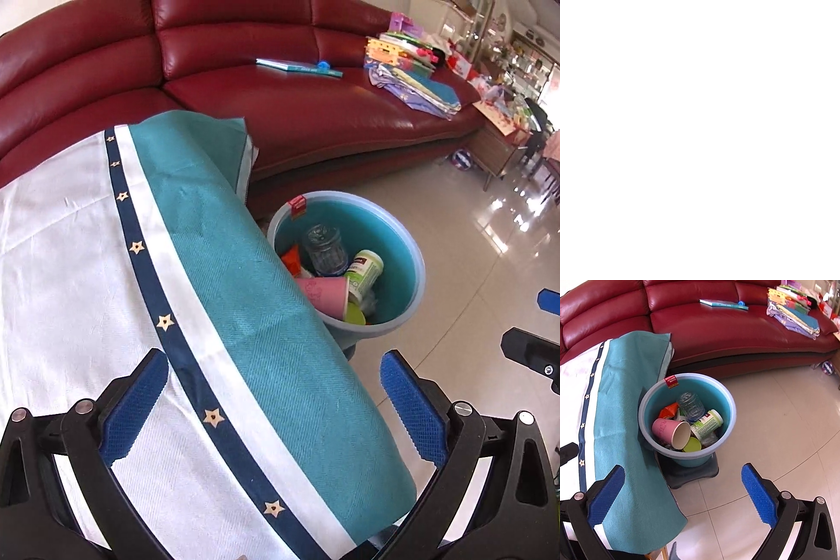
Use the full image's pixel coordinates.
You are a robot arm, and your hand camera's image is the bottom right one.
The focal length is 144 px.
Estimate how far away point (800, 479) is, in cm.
56.8
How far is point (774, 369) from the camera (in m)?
0.919
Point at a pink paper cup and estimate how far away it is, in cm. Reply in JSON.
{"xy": [666, 430], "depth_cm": 33.9}
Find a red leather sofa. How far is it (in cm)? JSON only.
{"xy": [708, 329], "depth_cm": 52.8}
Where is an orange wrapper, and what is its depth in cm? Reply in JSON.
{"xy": [669, 410], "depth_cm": 43.0}
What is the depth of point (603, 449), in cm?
24.1
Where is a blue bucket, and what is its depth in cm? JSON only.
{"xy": [648, 396], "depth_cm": 35.3}
